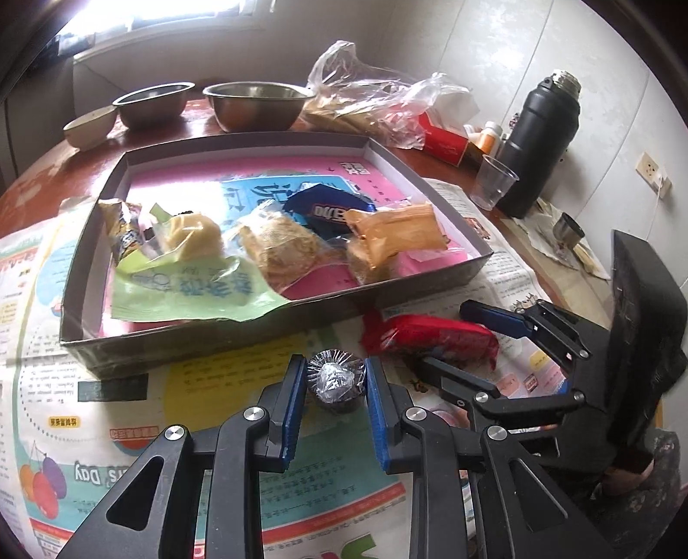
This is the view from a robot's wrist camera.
The camera is separated from the tray seen at (274, 327) by 13.1 centimeters.
The image puts the foil-wrapped cupcake seen at (336, 382) at a depth of 10.5 centimeters.
Between point (215, 158) and point (310, 485), the greater distance from the camera belongs to point (215, 158).
The range from the camera to point (524, 116) is 29.7 centimeters.
Judging by eye, point (145, 326) is 11.2 centimeters from the camera.
The distance between the lens and point (254, 474) is 5.7 centimeters.
In this image, the depth of point (403, 326) is roughly 15.2 centimeters.
The distance from the camera to point (130, 394) comes out to 9.8 centimeters.
